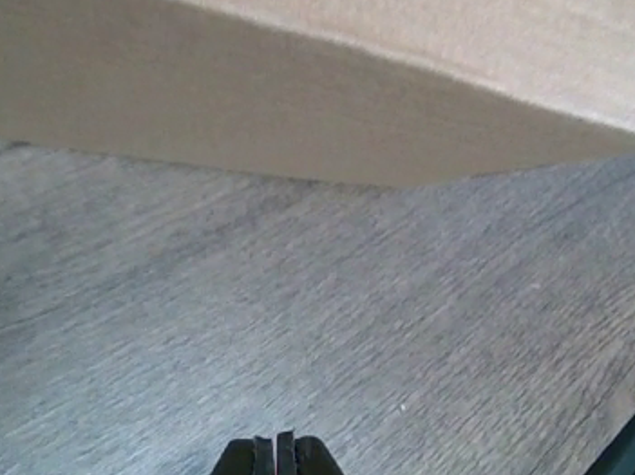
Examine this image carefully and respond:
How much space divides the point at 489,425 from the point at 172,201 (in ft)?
0.431

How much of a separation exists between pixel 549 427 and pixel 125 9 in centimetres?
21.8

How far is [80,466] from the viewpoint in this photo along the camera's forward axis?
0.528ft

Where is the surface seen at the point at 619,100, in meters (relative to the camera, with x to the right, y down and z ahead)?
(0.062, -0.028, 0.149)

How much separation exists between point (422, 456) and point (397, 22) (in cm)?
14.8

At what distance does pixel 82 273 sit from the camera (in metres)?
0.169

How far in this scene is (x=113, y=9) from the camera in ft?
0.319

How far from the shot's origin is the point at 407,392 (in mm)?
223

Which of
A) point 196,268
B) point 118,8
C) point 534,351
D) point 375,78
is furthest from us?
point 534,351

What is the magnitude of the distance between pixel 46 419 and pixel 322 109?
9.4 centimetres

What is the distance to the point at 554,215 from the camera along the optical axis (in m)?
0.283

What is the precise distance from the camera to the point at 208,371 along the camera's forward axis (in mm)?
185

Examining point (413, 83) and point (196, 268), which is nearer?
point (413, 83)

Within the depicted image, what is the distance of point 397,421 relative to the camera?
21.8cm

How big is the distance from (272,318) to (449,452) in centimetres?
7.7

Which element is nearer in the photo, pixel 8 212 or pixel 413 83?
pixel 413 83

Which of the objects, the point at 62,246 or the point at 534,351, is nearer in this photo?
the point at 62,246

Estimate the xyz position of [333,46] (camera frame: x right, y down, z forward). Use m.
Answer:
(0.002, -0.030, 0.110)

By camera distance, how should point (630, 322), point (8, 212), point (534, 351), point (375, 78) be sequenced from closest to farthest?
point (375, 78), point (8, 212), point (534, 351), point (630, 322)

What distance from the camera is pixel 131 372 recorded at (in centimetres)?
17.2

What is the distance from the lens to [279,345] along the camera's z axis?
0.198m

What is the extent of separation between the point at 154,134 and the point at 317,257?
0.070 meters

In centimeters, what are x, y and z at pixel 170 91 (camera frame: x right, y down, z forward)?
(-2.7, -2.7, 13.1)
